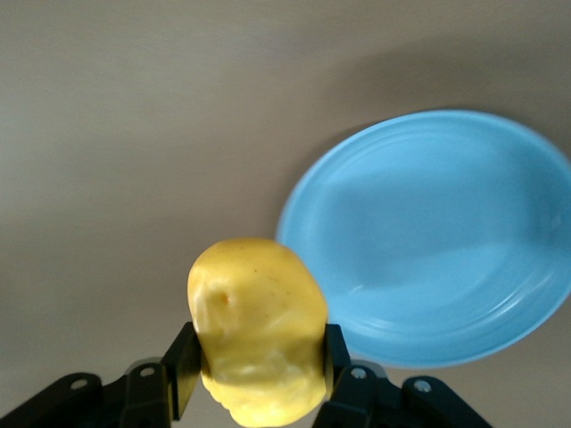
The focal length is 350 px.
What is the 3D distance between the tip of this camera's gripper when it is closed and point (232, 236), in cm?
12.5

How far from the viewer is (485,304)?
25.7 centimetres

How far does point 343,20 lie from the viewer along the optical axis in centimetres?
20.5

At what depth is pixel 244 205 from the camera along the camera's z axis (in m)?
0.26

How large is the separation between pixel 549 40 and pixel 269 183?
0.616 feet

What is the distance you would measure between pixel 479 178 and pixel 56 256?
35.3cm

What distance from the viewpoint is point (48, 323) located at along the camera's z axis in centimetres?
35.0

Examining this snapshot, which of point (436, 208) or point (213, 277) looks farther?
point (436, 208)

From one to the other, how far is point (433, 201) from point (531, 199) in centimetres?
6.0

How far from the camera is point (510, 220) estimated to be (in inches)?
9.15

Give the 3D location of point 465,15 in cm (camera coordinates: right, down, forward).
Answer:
(10.1, -11.4, 19.5)

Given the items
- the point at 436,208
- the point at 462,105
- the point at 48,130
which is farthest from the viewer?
the point at 48,130

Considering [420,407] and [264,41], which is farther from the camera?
[264,41]

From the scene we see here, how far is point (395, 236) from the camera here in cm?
24.9

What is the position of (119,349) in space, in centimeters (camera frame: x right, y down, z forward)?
(-17.3, 13.8, 35.1)

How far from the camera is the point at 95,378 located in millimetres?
111

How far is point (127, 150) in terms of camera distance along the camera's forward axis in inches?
10.22

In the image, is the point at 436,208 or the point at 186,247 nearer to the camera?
the point at 436,208

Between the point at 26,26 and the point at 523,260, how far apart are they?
37.8 centimetres

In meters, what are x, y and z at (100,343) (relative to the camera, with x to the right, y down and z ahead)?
(-0.192, 0.132, 0.351)

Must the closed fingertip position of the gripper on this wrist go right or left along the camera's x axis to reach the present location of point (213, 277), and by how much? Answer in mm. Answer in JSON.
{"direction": "left", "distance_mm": 18}

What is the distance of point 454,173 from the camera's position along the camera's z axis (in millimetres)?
226

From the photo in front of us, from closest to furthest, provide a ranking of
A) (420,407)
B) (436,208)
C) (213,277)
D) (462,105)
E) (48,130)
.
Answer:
(420,407), (213,277), (462,105), (436,208), (48,130)

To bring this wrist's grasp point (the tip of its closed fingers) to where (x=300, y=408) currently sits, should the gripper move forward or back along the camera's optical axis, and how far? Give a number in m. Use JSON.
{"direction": "back", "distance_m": 0.020}

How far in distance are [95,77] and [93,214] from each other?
0.365ft

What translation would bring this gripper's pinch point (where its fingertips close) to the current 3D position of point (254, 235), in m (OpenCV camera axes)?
(-0.015, -0.044, 0.109)

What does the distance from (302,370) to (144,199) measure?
197 millimetres
